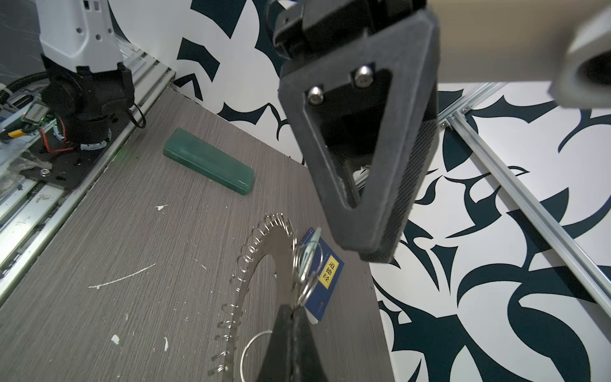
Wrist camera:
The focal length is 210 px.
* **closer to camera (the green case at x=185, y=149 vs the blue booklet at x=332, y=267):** the green case
